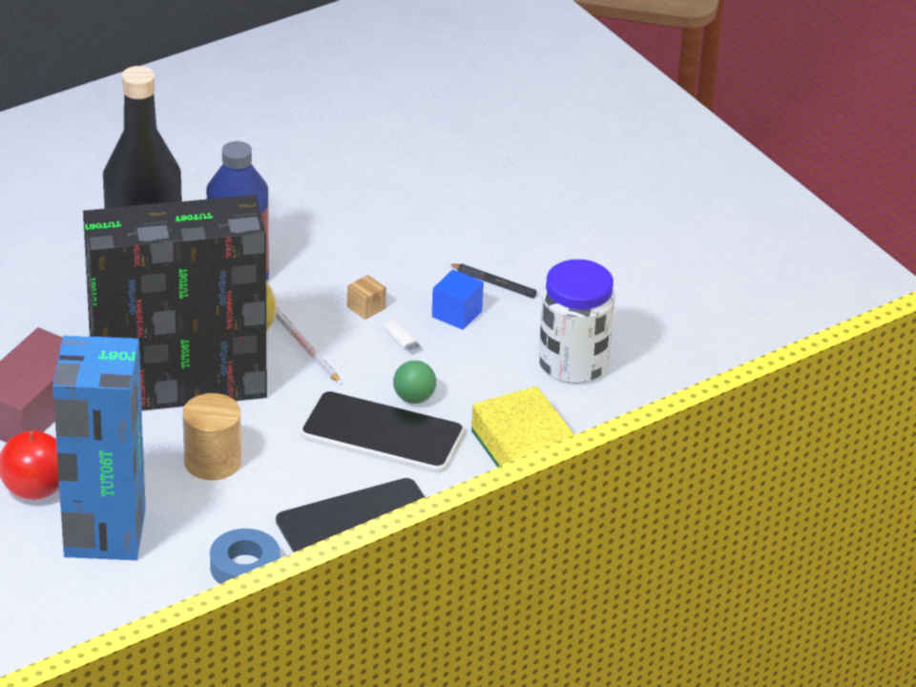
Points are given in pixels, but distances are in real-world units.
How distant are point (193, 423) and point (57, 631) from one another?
25.1cm

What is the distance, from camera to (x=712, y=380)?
2397mm

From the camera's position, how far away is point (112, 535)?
2784 millimetres

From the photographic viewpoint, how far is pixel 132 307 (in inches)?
113.57

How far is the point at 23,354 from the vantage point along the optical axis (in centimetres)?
294.7

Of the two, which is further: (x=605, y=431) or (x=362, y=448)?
(x=362, y=448)

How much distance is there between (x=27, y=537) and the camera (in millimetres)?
2823

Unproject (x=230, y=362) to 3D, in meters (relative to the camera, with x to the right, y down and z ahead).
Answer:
(-0.220, 0.018, 2.951)

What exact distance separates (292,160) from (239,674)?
45.30 inches

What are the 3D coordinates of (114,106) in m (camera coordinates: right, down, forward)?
(-0.379, -0.262, 3.367)

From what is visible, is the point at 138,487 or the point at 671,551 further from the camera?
the point at 138,487

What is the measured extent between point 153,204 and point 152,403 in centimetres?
20.4

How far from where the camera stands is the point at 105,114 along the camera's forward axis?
3355 mm

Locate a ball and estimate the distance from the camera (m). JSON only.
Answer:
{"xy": [414, 382], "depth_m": 2.962}

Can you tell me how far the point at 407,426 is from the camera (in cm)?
295.2

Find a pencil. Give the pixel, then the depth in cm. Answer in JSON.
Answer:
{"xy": [494, 280], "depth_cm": 313.6}

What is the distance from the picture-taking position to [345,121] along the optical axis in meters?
3.360

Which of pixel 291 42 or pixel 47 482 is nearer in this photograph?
pixel 47 482

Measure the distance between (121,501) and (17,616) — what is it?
0.139m
